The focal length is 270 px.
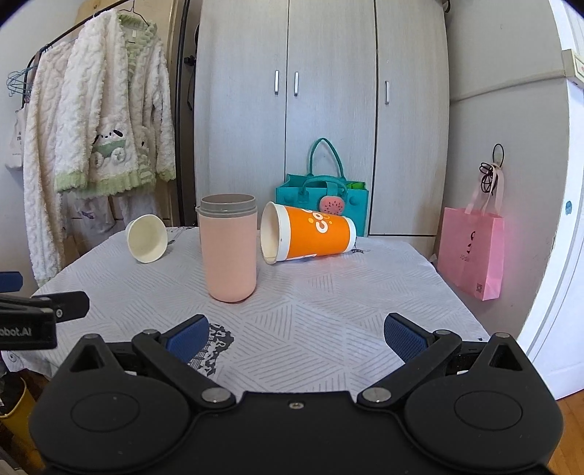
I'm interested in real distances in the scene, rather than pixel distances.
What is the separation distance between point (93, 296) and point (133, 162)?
1.847ft

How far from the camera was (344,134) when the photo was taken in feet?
3.090

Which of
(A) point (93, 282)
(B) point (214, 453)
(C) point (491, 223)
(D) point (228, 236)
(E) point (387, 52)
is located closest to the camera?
(B) point (214, 453)

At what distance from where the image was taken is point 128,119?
629 millimetres

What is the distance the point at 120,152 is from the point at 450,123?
1279 mm

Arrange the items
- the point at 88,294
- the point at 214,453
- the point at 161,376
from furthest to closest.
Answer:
1. the point at 88,294
2. the point at 161,376
3. the point at 214,453

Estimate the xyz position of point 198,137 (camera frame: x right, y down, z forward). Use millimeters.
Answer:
(-369, -443, 914)

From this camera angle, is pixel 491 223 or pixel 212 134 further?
pixel 212 134

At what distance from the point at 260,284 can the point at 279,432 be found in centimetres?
29.1

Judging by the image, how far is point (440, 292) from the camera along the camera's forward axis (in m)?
0.332

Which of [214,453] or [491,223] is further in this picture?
[491,223]

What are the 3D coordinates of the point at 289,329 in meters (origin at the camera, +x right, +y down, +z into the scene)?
(-0.006, 0.073, 0.257)

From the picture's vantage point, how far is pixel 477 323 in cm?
26.4

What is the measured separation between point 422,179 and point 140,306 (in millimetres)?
1098

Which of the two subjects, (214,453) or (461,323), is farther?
(461,323)

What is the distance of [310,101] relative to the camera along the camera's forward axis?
0.887m

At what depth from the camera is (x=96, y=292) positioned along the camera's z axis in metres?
0.286

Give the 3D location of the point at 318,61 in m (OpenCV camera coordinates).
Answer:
(0.084, -0.719, 0.825)

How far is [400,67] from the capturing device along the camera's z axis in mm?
837

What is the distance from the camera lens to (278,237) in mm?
418

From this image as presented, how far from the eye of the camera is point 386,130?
3.089 ft

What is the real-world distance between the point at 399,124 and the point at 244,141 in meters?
0.607

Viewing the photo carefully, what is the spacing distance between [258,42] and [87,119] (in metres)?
0.662
